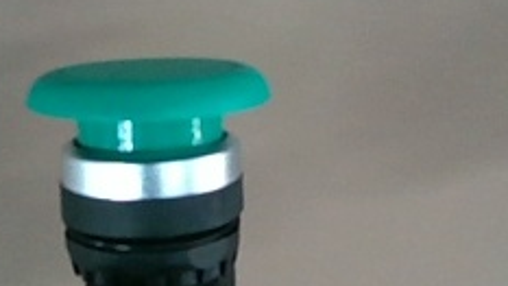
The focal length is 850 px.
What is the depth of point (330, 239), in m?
0.265
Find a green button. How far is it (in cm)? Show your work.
Pixel: (151, 110)
Edges: (42, 113), (258, 105)
Span in pixels = sqrt((258 - 42)**2 + (113 - 105)**2) = 216 px
True span ~ 3.3 cm
Distance = focal length * true span / span in pixels = 850 * 3.3 / 216 = 13.0 cm
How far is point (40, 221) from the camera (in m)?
0.260
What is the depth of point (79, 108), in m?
0.125
